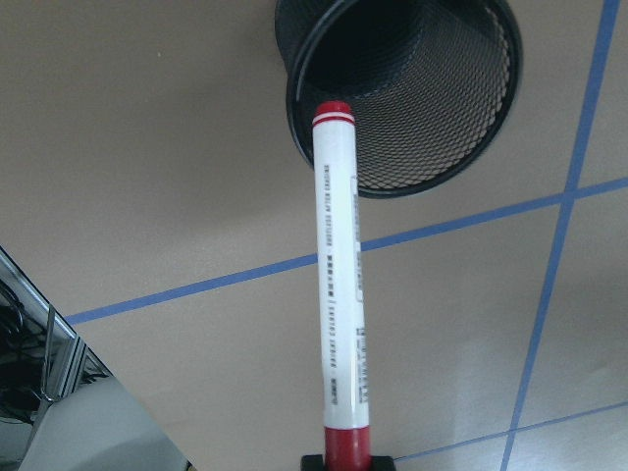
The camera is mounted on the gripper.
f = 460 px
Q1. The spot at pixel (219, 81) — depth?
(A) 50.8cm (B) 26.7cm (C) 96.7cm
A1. B

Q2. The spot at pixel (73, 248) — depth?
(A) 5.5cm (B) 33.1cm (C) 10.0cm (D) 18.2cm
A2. B

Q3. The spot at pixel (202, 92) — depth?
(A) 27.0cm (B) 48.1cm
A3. A

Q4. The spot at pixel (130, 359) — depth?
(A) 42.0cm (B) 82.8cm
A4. A

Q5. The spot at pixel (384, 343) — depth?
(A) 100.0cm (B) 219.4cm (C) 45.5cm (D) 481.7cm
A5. C

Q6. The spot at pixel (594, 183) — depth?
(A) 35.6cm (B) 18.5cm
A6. A

